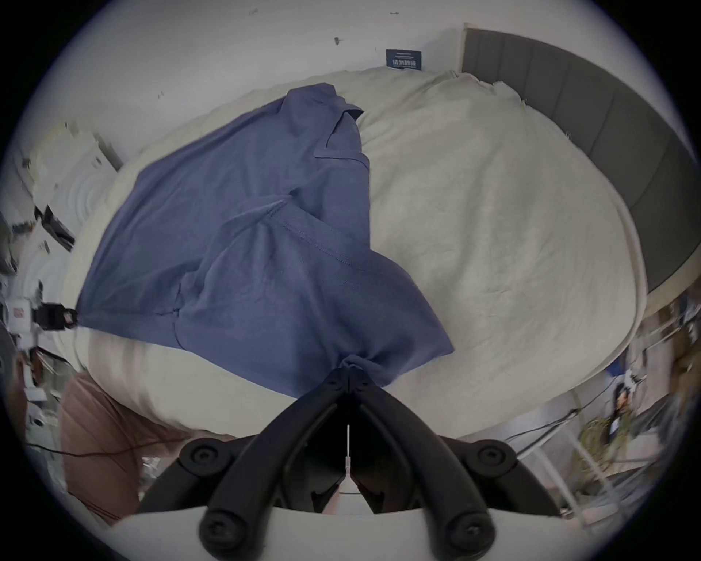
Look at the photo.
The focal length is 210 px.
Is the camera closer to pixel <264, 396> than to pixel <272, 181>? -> Yes
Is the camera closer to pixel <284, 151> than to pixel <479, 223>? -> No
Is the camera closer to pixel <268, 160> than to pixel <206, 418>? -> No
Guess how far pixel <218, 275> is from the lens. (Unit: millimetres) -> The depth is 157 millimeters.
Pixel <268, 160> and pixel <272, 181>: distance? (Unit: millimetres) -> Roughly 56 millimeters.
